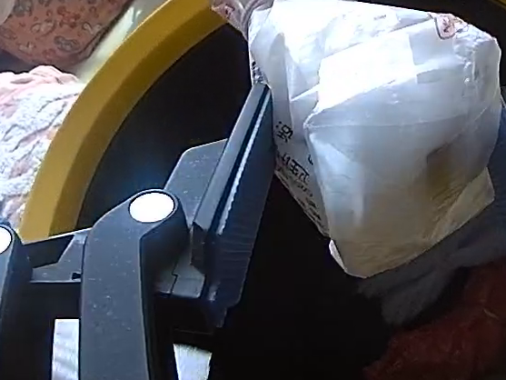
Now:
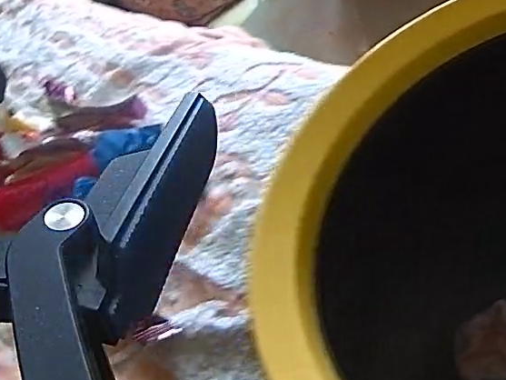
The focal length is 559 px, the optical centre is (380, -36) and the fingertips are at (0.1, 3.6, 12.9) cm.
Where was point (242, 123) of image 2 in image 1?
[29, 165]
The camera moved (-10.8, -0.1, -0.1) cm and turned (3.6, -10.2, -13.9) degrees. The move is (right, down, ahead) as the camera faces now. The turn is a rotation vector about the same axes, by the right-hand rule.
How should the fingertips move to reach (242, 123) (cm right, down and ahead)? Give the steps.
Match in image 1: (29, 165)
Lens distortion: too large to triangulate
Estimated depth ≈ 31.8 cm
Right of the camera ≈ -8.3 cm
Down from the camera ≈ 9.5 cm
From the fingertips = (right, down, depth) - fingertips = (-8.3, 9.5, 31.8) - (0.1, 3.6, 12.9) = (-8.4, 5.9, 18.9) cm
Would the fingertips close on that exact spot? no
